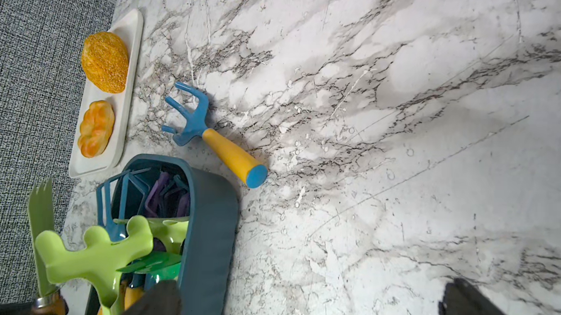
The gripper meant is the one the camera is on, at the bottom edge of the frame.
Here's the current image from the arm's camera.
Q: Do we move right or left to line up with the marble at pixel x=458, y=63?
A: right
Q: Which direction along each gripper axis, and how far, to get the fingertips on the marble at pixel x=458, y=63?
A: right: 110 mm; up: 42 mm; forward: 151 mm
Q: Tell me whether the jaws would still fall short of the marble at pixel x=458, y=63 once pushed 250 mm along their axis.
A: no
